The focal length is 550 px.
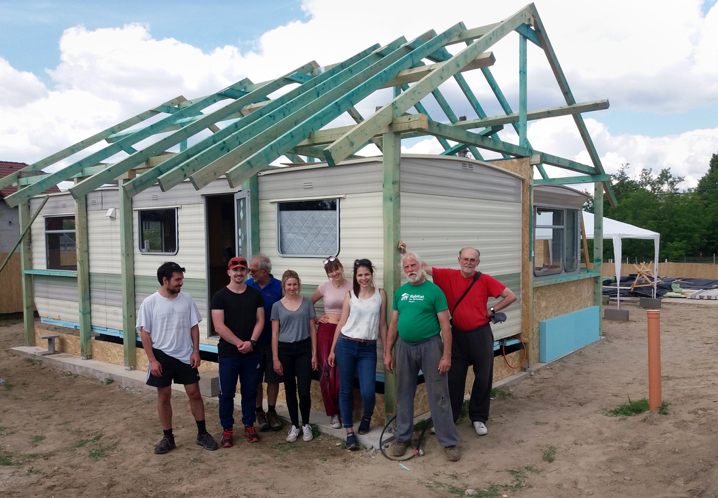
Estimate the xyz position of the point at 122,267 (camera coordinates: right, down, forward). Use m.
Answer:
(-3.42, 0.27, 7.95)

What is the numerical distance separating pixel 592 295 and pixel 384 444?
22.7 feet

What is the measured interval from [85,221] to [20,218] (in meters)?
1.65

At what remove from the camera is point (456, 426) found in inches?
221

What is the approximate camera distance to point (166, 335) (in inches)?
194

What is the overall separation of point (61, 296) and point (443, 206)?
22.7 feet

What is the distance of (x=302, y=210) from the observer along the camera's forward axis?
6270 millimetres

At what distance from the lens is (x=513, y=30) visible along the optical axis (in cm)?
762

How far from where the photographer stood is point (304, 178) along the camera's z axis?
245 inches

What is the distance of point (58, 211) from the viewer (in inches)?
362

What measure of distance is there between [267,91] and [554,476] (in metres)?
5.93

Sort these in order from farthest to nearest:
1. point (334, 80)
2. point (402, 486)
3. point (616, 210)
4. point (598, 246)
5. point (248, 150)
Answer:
point (616, 210) → point (598, 246) → point (334, 80) → point (248, 150) → point (402, 486)

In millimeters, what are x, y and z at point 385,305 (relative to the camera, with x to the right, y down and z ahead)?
(254, 533, 5172)

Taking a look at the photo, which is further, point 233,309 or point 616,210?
point 616,210

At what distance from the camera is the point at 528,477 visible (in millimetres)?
4461

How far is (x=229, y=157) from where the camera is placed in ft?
16.3

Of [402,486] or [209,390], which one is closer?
[402,486]

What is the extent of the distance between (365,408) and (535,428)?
184cm

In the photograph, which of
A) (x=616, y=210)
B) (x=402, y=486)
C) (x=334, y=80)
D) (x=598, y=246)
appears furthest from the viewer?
(x=616, y=210)

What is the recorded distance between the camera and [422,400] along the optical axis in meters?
5.82

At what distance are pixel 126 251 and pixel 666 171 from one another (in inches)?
2024

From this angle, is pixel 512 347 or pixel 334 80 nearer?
pixel 334 80

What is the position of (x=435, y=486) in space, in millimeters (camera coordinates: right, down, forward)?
(606, 1875, 4340)
